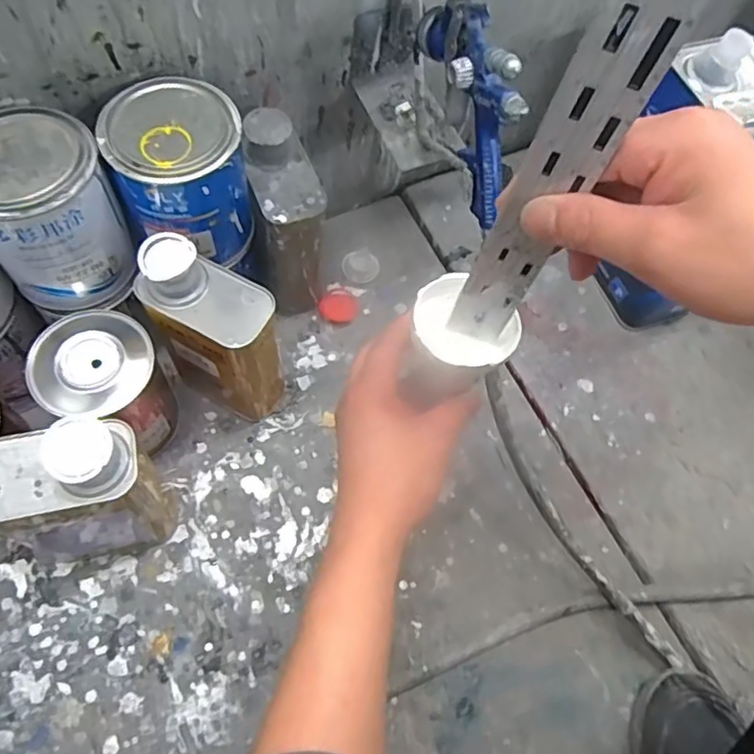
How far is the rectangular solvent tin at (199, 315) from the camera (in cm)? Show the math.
Edges: (132, 287), (284, 385)
Actual span ≈ 16.9 cm
Span in pixels = √((284 - 132)² + (385 - 287)²) = 181 px
Focal length ≈ 610 px
Distance = focal length × actual span / span in pixels = 610 × 16.9 / 181 = 57.0 cm
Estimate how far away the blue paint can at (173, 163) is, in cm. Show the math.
Edges: (199, 79), (200, 254)
Actual span ≈ 15.2 cm
Span in pixels = √((200 - 199)² + (254 - 79)²) = 175 px
Distance = focal length × actual span / span in pixels = 610 × 15.2 / 175 = 53.0 cm
